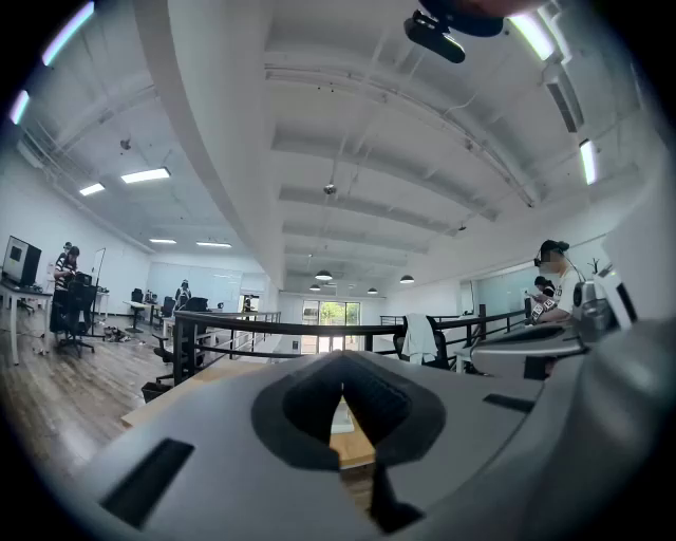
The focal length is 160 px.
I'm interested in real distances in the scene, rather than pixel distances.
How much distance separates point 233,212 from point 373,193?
9.456ft

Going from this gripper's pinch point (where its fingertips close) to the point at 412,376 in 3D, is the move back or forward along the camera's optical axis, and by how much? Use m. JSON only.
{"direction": "back", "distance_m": 0.046}

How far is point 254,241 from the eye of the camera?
2.424m

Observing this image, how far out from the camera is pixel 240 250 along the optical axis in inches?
186.43

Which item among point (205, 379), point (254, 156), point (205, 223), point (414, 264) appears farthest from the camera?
point (414, 264)

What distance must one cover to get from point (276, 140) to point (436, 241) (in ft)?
17.863

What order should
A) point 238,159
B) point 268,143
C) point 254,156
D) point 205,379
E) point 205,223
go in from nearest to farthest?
point 205,379 → point 238,159 → point 254,156 → point 268,143 → point 205,223

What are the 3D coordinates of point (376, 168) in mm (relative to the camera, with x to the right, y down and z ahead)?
(675, -1775, 2422)

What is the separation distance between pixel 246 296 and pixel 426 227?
5.770 metres

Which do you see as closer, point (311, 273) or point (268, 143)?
point (268, 143)

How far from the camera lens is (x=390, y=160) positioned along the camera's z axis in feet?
7.947

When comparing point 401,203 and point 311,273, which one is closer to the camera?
point 401,203

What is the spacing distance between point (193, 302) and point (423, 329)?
2238mm

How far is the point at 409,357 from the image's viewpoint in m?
1.029

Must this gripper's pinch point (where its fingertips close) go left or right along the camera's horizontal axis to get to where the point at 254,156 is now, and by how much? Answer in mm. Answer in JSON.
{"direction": "left", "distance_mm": 1085}

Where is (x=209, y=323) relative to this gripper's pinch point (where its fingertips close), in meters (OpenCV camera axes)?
(-0.929, 0.324, 0.834)

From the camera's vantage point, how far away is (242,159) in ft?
4.599

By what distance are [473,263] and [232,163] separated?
5797mm

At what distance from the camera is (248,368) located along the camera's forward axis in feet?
2.519

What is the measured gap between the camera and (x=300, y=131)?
198.4cm

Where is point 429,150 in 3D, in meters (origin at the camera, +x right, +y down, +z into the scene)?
(1.559, -2.055, 2.096)

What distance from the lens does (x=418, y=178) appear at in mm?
2640

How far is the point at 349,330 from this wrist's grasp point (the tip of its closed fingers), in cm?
114.7

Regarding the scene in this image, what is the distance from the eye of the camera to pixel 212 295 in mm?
4087

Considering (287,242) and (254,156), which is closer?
(254,156)

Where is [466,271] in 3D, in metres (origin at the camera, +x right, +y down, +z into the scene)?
(3.905, -0.020, 4.064)

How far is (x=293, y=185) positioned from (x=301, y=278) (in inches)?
148.27
